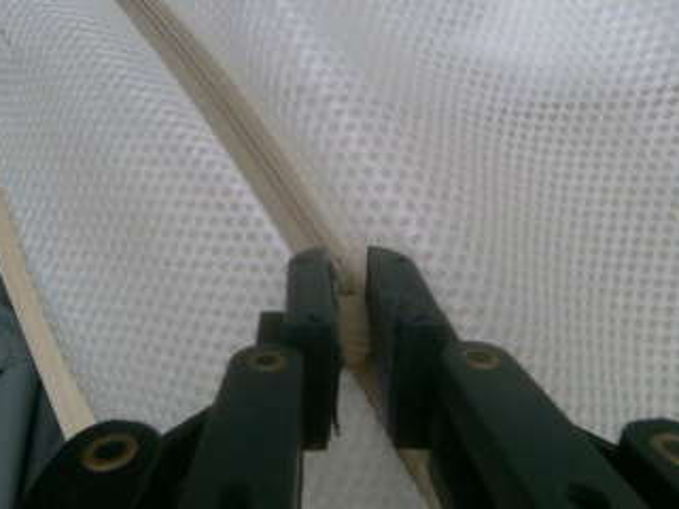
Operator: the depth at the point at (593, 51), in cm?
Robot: approx. 17 centimetres
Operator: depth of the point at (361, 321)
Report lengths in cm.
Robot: approx. 9 centimetres
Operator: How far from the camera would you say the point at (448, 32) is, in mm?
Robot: approx. 167 millimetres
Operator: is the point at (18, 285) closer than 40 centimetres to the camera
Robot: yes
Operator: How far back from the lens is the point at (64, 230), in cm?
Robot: approx. 12 centimetres
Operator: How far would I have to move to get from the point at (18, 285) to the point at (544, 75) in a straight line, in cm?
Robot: approx. 21 centimetres
